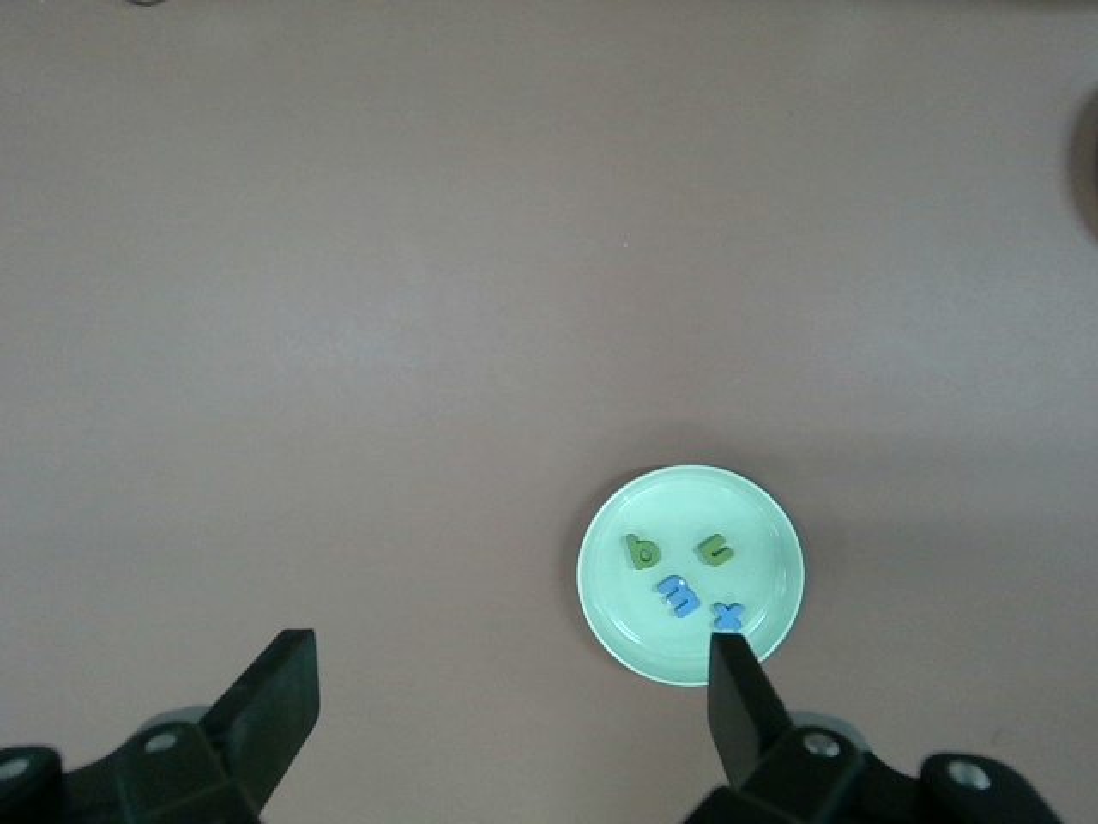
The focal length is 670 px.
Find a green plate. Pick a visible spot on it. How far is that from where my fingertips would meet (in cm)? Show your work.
Where the fingertips would meet: pixel (512, 670), depth: about 16.4 cm
Green plate: pixel (755, 524), depth: about 60.5 cm
Ahead = object depth - fingertip depth = 60.5 - 16.4 = 44.1 cm
Right of the fingertips: about 19.4 cm
Down from the fingertips: about 3.3 cm
Straight-line distance = sqrt(ahead^2 + right^2 + down^2) = sqrt(44.1^2 + 19.4^2 + 3.3^2) = 48.3 cm
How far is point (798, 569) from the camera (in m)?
0.585
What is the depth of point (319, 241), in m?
0.613
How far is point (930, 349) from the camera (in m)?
0.601
